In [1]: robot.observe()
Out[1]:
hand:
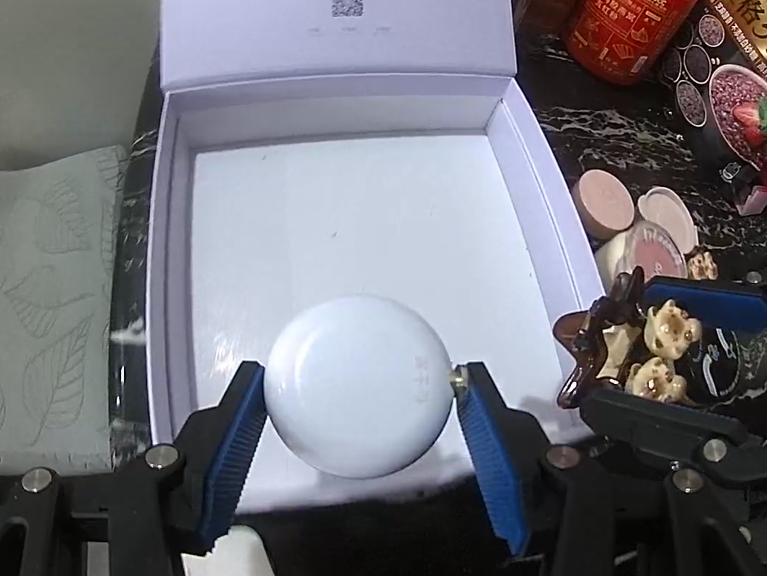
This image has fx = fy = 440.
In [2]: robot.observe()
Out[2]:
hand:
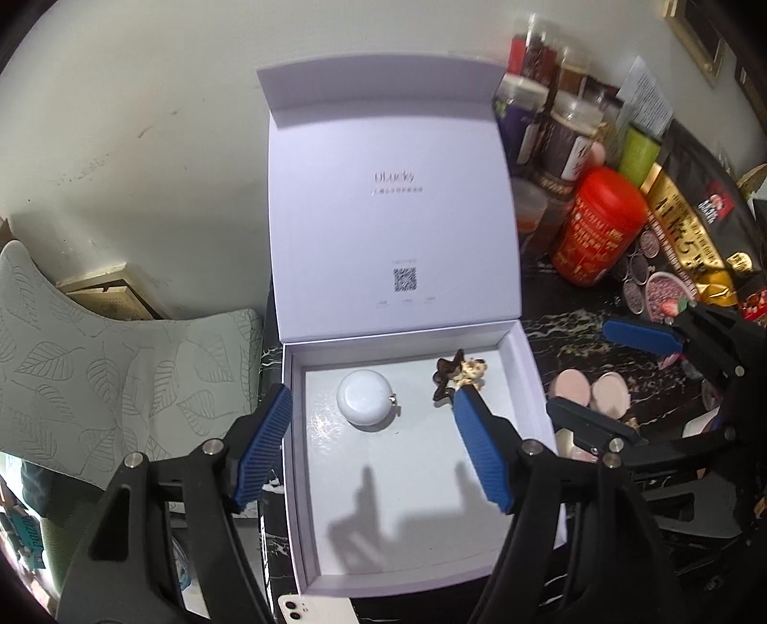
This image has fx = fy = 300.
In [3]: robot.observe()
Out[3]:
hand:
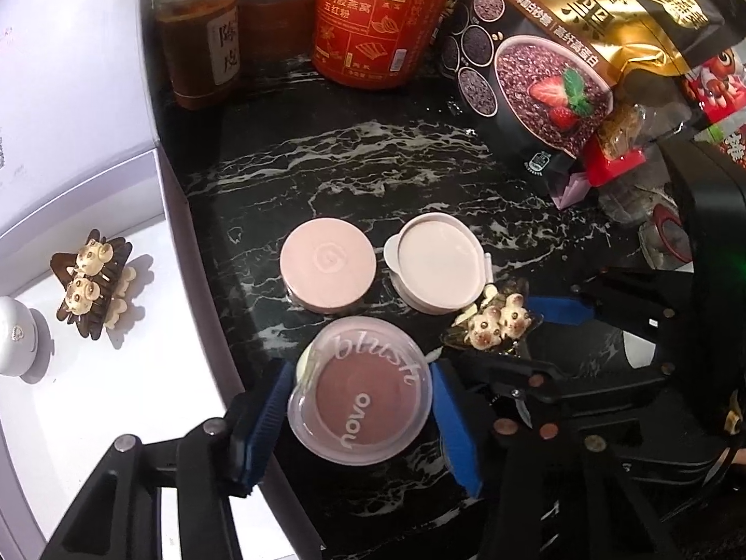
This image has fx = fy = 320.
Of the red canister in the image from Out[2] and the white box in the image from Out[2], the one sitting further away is the red canister.
